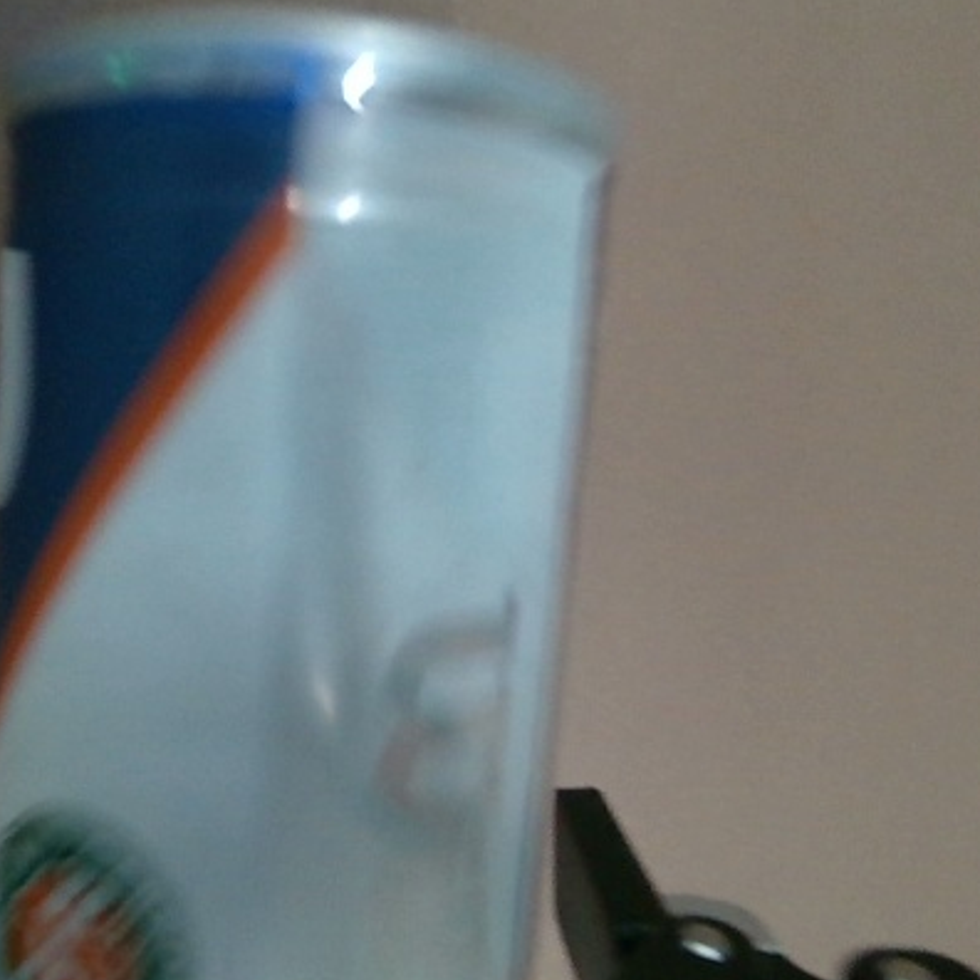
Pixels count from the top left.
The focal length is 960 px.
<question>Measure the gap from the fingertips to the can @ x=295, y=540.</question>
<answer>0.077 metres</answer>
